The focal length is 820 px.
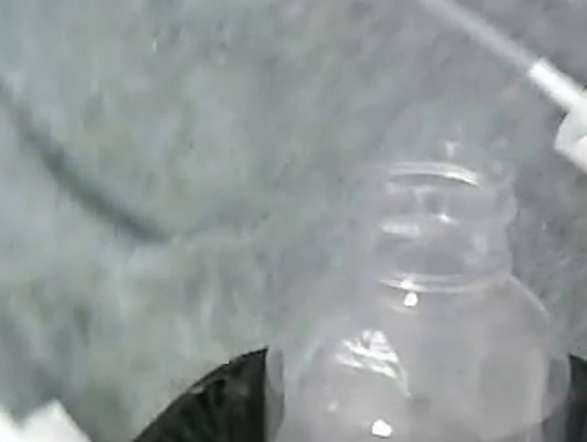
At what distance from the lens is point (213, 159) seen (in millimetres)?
208

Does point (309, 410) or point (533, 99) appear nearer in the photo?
point (309, 410)

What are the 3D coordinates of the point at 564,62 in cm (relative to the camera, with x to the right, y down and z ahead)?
(6.9, -4.1, 20.3)

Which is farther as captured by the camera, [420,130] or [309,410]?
[420,130]

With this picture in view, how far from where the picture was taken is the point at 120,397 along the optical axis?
0.701 ft

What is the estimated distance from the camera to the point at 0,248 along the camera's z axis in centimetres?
21.0

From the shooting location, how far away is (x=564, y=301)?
21.0cm

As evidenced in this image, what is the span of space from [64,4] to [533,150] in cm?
11.9

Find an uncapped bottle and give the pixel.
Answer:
(415, 437)

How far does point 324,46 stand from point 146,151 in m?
0.050

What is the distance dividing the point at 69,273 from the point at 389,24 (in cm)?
9.9

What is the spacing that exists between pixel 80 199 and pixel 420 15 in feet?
0.309

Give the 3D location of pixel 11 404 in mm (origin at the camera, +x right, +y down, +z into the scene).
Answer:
(-68, 45, 214)

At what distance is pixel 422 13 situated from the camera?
20.3 centimetres

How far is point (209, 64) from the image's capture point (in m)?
0.206

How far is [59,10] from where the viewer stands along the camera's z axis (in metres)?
0.205

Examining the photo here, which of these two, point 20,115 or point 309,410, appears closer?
point 309,410

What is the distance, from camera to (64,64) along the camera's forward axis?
206 millimetres
